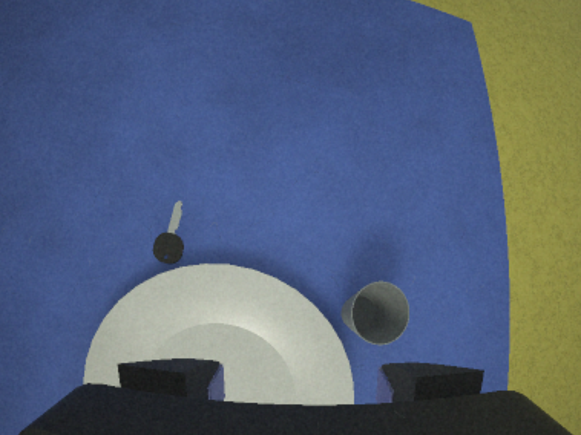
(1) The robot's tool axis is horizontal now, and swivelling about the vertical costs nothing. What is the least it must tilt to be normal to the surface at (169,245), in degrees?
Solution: 90
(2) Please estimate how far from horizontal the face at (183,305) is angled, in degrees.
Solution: 14
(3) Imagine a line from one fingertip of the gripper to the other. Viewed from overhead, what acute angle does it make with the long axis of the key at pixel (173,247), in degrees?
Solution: 81
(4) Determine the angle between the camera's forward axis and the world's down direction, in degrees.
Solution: 17
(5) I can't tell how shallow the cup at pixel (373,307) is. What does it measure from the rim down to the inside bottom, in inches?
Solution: 1.9
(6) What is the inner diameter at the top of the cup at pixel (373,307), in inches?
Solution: 2.0
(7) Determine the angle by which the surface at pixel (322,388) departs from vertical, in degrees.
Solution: 78
